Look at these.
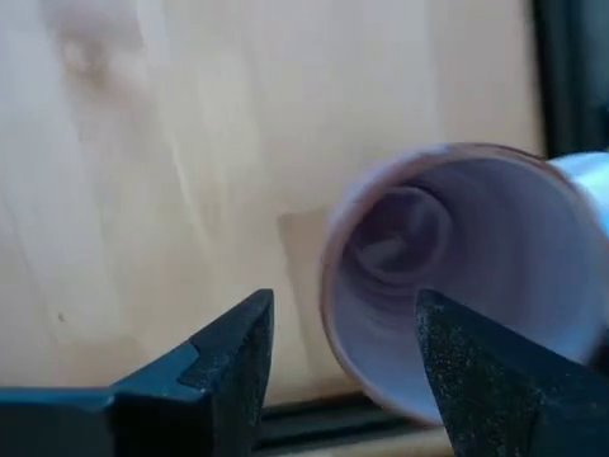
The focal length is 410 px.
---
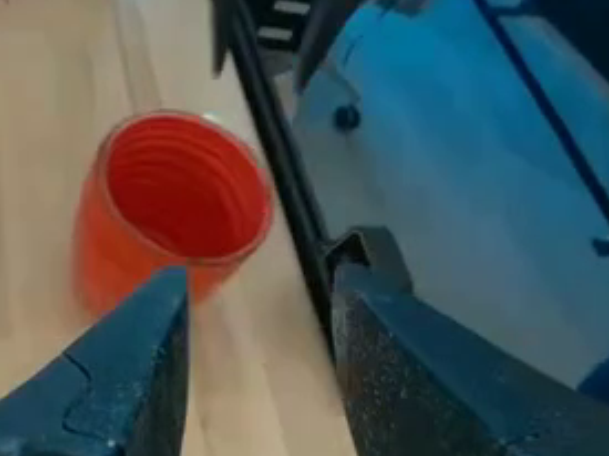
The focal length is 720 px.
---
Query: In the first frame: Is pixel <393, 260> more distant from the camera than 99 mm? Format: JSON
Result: {"result": true}
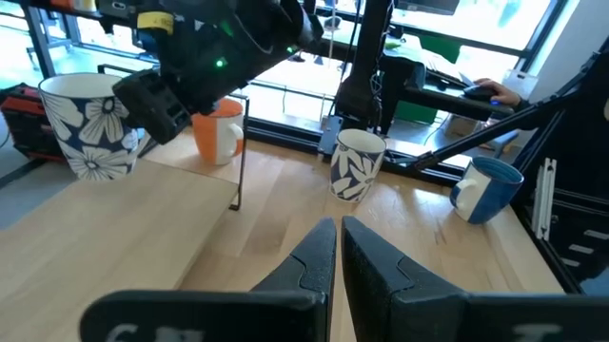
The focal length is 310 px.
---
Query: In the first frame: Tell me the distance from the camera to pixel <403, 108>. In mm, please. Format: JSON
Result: {"result_mm": 214}
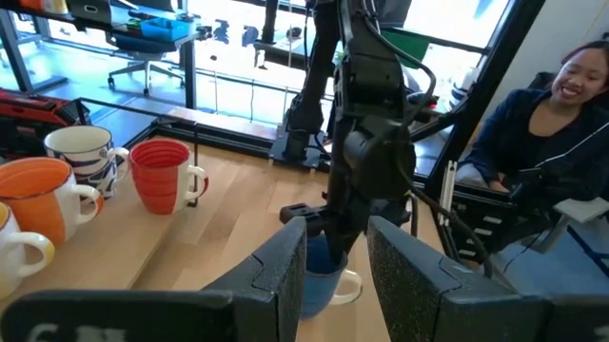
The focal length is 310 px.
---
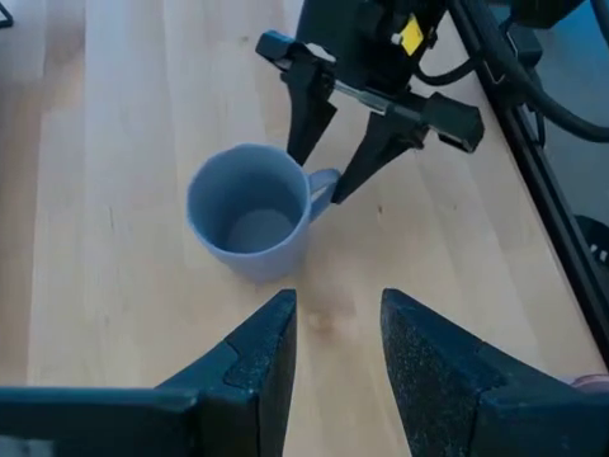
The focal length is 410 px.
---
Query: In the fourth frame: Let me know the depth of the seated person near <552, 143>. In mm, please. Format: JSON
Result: {"result_mm": 1265}
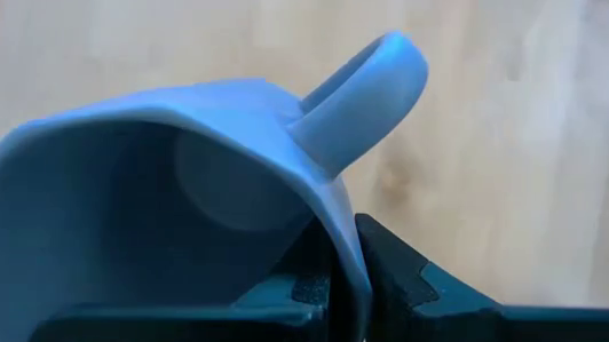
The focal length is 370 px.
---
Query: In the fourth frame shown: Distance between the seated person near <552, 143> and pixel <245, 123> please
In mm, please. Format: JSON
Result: {"result_mm": 1256}
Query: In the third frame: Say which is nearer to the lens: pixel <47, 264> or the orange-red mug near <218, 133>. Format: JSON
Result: {"result": "pixel <47, 264>"}
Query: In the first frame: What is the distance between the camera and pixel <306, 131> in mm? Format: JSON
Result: {"result_mm": 216}
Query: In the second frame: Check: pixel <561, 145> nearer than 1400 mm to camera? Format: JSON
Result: {"result": false}
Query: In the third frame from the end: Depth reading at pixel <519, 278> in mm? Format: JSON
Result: {"result_mm": 1816}
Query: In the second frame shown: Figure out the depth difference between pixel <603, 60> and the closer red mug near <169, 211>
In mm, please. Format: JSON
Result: {"result_mm": 2259}
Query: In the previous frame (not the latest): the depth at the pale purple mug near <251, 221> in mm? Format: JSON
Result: {"result_mm": 375}
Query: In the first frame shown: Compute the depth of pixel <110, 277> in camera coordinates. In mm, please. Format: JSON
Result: {"result_mm": 228}
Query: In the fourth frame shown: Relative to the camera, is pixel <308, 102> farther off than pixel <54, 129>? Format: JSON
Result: {"result": false}
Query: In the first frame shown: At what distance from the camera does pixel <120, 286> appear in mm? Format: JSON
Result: {"result_mm": 229}
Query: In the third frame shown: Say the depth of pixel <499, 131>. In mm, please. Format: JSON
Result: {"result_mm": 569}
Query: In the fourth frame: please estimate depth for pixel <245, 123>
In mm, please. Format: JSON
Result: {"result_mm": 885}
